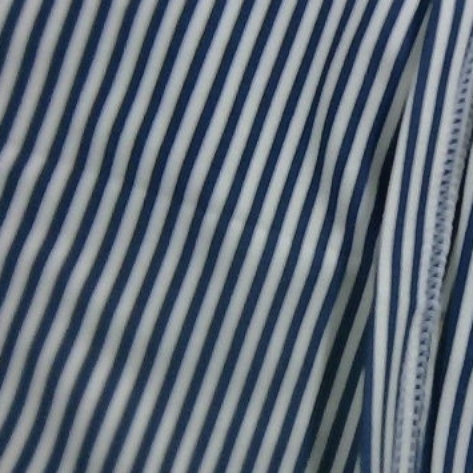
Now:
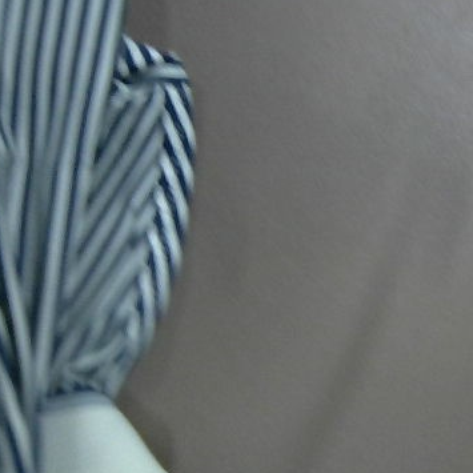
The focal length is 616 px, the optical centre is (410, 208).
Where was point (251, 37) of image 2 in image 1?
out of view
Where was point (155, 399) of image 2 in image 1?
out of view
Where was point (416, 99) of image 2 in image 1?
out of view
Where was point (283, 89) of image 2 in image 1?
out of view
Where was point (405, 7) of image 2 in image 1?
out of view
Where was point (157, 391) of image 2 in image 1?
out of view
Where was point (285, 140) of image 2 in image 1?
out of view
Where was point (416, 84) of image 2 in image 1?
out of view
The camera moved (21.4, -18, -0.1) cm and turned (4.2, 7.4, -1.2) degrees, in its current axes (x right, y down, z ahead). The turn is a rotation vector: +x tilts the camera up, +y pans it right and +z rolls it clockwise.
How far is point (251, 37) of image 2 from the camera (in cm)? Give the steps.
Same point in image 1: out of view, so can't triangulate
Depth ≈ 23.9 cm
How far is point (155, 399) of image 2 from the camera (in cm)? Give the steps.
Same point in image 1: out of view, so can't triangulate
Depth ≈ 21.6 cm
